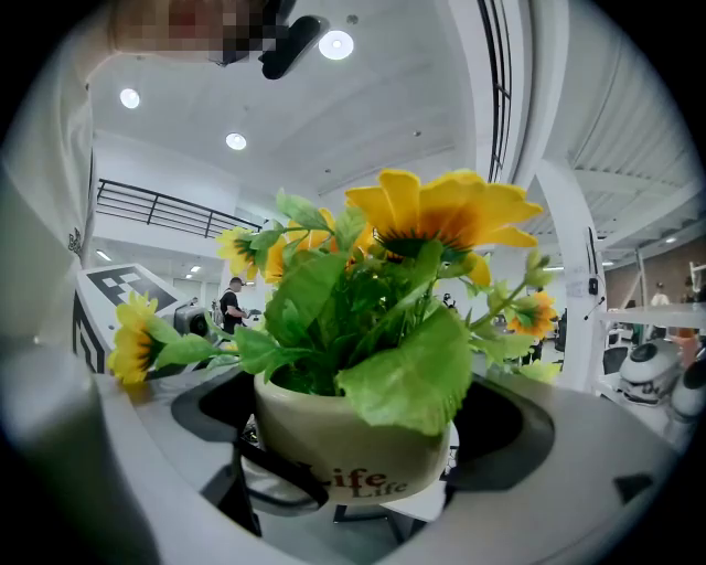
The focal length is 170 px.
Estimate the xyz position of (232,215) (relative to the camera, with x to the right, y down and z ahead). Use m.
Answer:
(-3.523, -1.914, 4.045)

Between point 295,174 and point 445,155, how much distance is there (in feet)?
16.836

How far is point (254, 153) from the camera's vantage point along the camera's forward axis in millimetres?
3761

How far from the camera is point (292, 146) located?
397.2 cm

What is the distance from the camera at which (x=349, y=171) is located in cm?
525.3

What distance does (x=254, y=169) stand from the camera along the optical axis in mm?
4175

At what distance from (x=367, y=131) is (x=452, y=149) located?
274.5 cm

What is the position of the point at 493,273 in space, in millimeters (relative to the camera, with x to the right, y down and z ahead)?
(3599, -211, 3521)

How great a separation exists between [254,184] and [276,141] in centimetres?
153.6

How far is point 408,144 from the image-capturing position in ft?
13.221

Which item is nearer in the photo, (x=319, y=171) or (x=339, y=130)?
(x=339, y=130)

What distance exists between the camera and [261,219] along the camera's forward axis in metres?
5.283

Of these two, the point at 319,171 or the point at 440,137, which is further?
the point at 319,171

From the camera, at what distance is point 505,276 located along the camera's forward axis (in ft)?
11.059

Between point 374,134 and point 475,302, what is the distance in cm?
530.7

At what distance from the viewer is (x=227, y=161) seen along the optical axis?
136.88 inches

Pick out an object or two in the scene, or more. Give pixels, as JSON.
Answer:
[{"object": "cream ceramic pot", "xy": [348, 446]}]
